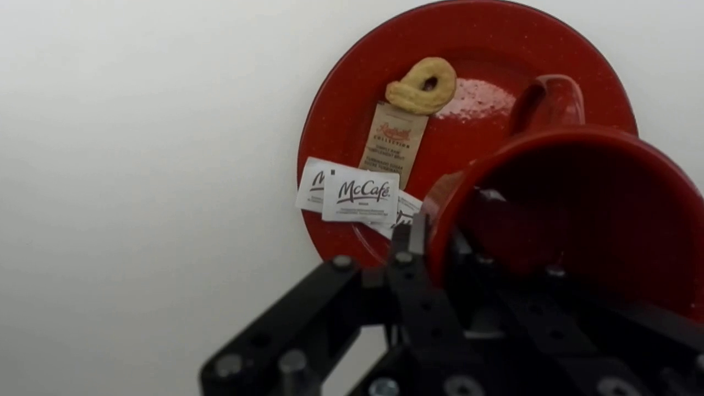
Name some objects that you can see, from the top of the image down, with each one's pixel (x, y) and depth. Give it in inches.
red plate: [495, 49]; 12.2 in
brown sugar packet: [395, 135]; 13.0 in
white sugar packet: [351, 194]; 12.9 in
white sugar packet: [309, 197]; 12.8 in
white sugar packet: [408, 205]; 13.3 in

